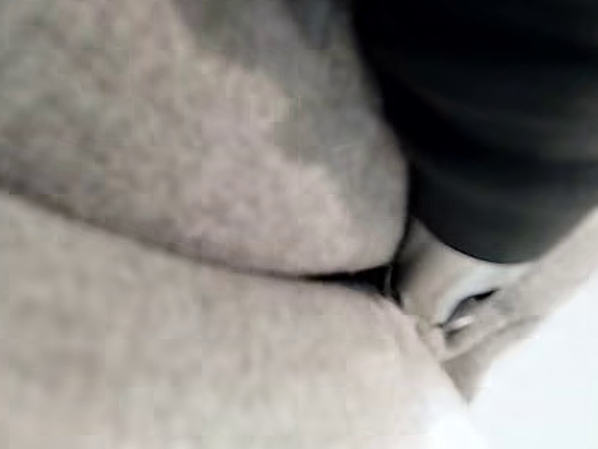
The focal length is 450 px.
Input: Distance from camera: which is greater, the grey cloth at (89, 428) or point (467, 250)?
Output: point (467, 250)
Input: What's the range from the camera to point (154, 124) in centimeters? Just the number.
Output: 5.8
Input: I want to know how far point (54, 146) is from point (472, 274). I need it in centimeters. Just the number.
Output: 6.6
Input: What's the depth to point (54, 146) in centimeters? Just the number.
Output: 5.5
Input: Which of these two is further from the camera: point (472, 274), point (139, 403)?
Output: point (472, 274)
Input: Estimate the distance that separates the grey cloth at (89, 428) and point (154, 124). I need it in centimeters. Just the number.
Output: 3.6
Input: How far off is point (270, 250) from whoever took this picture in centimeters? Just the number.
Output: 6.9
